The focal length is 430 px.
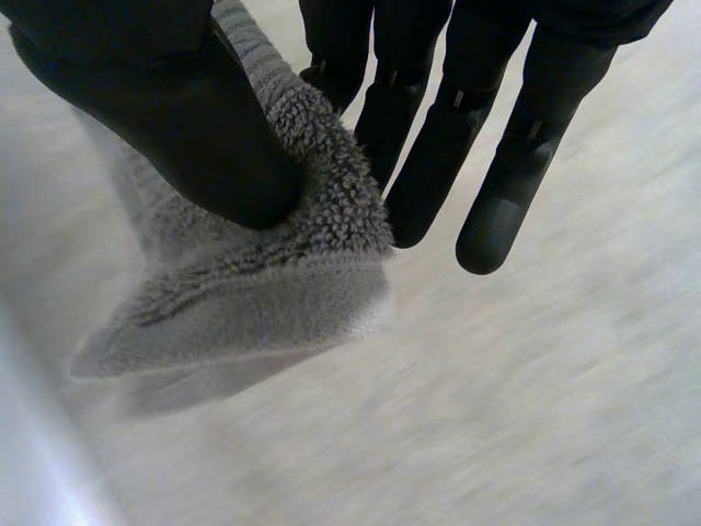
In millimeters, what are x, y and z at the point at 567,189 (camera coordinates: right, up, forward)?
(253, 80, 490)

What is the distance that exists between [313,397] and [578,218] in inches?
14.21

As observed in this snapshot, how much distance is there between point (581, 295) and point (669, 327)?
11.8 centimetres

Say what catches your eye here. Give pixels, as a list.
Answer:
- towel [241, 296]

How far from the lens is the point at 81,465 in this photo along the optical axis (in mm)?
475

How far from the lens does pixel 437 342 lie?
1.584 ft

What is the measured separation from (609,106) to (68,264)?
2.121 feet

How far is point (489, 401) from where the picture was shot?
0.478 metres

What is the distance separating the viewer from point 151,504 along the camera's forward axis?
472mm

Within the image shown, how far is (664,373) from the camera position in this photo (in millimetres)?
498

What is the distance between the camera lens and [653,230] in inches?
19.59

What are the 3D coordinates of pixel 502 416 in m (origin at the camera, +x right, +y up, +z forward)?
(0.173, -0.175, 0.477)

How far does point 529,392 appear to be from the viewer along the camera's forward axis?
479 mm

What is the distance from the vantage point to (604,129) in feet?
1.616

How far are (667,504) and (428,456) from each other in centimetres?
28.3
